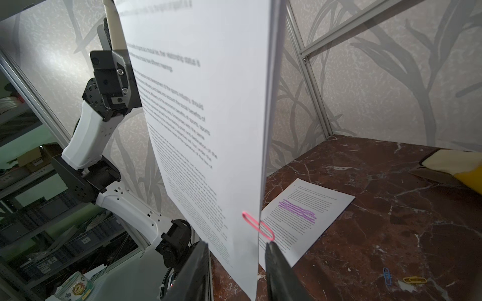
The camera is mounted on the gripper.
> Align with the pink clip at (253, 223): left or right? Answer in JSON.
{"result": "right"}
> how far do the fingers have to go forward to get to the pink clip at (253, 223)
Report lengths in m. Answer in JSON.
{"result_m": 0.012}
